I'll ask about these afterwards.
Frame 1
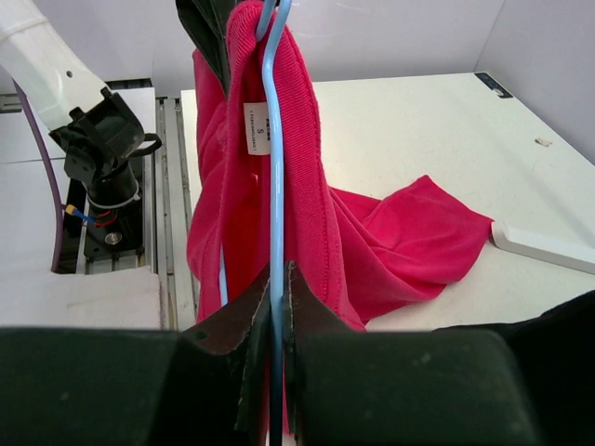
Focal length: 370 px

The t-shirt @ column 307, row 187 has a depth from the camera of 5.7in.
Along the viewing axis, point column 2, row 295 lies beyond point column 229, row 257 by 8.8in.
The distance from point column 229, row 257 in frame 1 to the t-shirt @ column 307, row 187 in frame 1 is 2.5in.
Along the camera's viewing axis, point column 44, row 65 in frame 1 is 14.1in out.
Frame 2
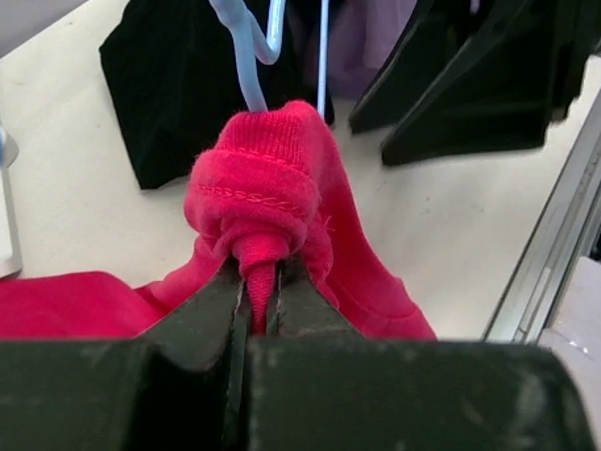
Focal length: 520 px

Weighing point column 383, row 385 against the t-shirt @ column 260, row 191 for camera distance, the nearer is point column 383, row 385.
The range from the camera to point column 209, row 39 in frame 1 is 7.5in.
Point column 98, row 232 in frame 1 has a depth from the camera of 18.3in.
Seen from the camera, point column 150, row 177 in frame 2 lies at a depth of 21.4in.
